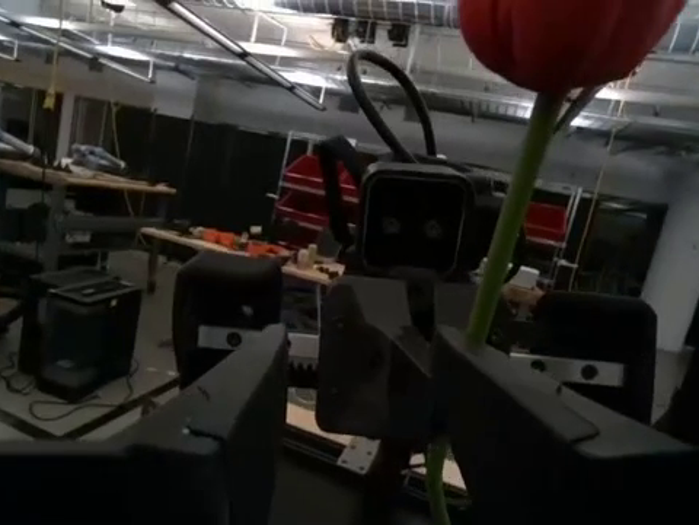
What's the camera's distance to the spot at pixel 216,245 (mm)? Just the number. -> 3146
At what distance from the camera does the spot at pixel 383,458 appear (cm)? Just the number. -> 77
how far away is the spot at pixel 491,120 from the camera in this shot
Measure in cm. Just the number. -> 479
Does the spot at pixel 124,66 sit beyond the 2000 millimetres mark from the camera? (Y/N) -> Y
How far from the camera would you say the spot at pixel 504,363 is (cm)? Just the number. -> 8
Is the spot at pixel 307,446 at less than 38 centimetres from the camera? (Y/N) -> N
